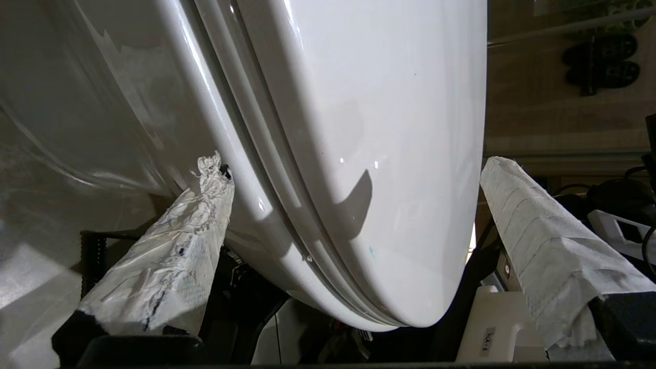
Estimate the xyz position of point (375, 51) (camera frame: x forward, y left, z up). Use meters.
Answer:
(0.164, -0.024, 0.068)

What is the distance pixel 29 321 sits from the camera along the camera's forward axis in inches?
16.63

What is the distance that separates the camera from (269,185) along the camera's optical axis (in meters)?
0.15

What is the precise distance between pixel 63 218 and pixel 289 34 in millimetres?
491

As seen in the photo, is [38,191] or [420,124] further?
[38,191]

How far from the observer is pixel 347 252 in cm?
17.1

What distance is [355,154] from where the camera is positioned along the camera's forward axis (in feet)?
0.51

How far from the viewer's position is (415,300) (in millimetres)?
246

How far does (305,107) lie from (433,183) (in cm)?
15.5

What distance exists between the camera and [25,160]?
421mm

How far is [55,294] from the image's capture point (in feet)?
1.47

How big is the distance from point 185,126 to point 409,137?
0.13m

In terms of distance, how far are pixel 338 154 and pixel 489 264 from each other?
41.9 centimetres

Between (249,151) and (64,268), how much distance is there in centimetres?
46.9

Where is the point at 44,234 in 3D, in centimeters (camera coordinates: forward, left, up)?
(43.6, 37.2, -5.8)

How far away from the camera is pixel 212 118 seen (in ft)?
0.42

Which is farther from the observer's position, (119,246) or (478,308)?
(119,246)

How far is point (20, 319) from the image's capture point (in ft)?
1.36

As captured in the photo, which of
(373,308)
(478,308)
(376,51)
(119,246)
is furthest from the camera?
(119,246)

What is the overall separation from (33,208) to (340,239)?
0.47 meters

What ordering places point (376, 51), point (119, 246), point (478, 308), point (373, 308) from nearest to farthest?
point (376, 51)
point (373, 308)
point (478, 308)
point (119, 246)

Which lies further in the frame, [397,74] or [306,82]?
[397,74]

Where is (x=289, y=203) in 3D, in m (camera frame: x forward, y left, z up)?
(0.156, 0.018, -0.006)
